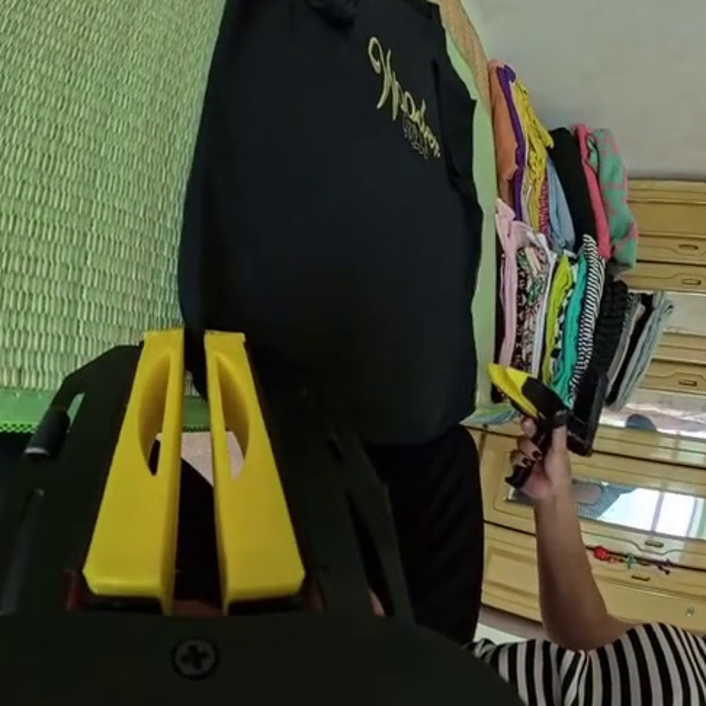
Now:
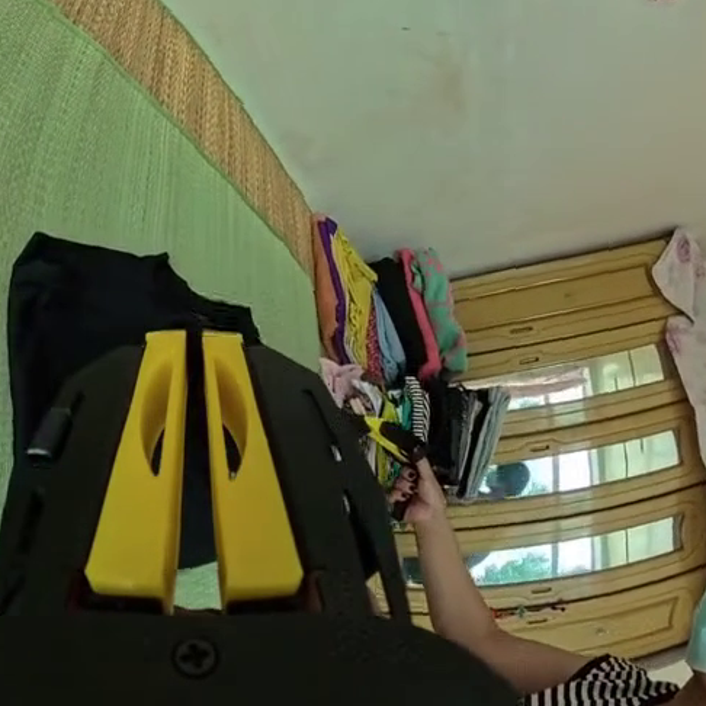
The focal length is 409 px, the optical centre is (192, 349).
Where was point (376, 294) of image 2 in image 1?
[551, 163]
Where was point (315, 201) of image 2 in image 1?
[492, 47]
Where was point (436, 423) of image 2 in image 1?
[601, 309]
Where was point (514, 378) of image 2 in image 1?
[675, 296]
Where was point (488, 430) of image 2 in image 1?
[648, 338]
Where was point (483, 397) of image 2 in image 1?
[646, 301]
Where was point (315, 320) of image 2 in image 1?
[493, 160]
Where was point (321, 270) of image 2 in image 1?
[500, 114]
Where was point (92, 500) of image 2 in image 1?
on the gripper
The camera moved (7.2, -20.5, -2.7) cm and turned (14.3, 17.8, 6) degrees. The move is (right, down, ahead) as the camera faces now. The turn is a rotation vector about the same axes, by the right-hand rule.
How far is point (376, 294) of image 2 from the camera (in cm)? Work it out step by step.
Same point in image 1: (551, 163)
Lens distortion: too large to triangulate
Depth by eye: about 135.8 cm
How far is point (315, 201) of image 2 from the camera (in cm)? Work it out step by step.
Same point in image 1: (492, 47)
Lens distortion: too large to triangulate
Depth by eye: about 118.9 cm
